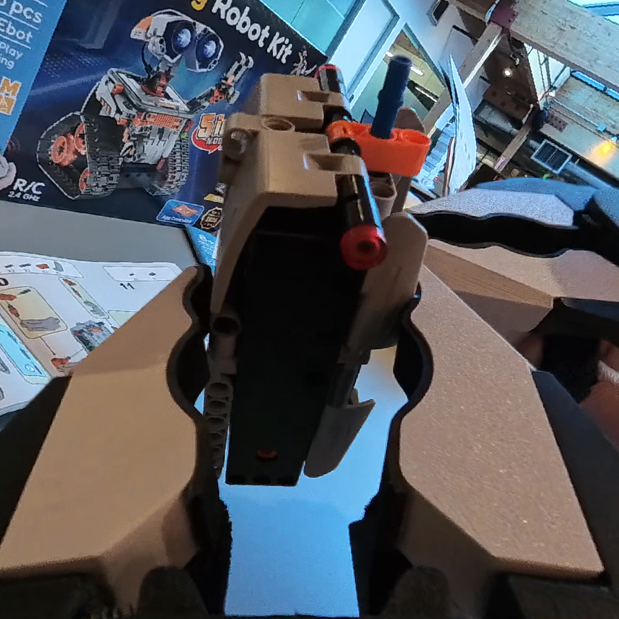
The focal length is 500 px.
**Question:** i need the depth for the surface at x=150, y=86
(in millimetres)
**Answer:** 388 millimetres

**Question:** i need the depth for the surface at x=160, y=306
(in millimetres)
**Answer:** 112 millimetres

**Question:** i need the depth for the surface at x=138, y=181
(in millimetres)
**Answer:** 445 millimetres

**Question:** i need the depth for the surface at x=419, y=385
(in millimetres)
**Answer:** 95 millimetres

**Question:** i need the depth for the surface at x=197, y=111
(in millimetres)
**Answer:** 434 millimetres

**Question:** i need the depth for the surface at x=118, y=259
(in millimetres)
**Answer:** 400 millimetres

